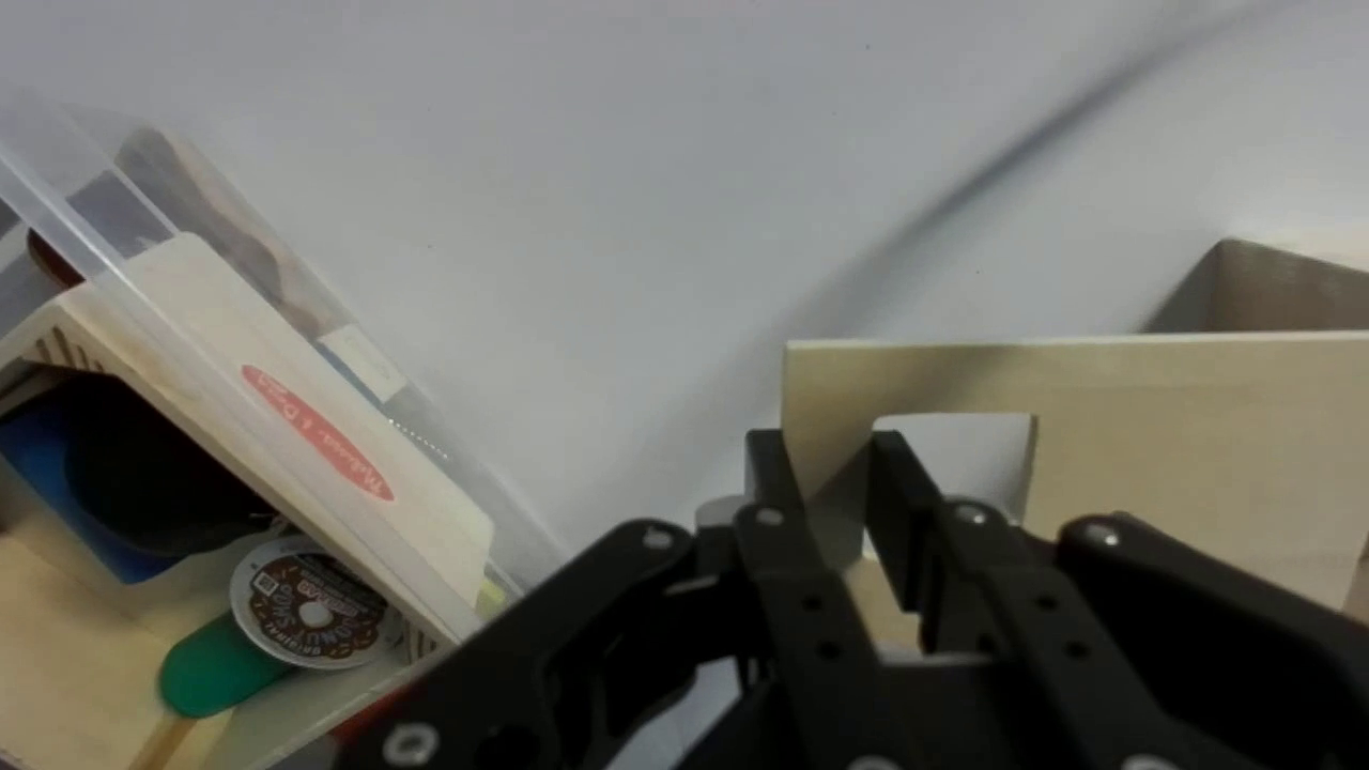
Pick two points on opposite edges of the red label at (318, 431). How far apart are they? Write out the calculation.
Actual size ≈ 5.3 cm
Endpoints: (251, 365), (389, 500)
Size in the image = √((389 − 251)² + (500 − 365)²) = 193 px
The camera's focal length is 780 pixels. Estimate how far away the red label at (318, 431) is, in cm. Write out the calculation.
Distance = focal length × actual size / size in the image = 780 × 5.3 / 193 = 21.4 cm
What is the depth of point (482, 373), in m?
0.294
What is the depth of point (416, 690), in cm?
9.0
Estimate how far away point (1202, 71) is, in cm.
26.0
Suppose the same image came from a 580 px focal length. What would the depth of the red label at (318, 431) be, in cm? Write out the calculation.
Distance = focal length × actual size / size in the image = 580 × 5.3 / 193 = 15.9 cm
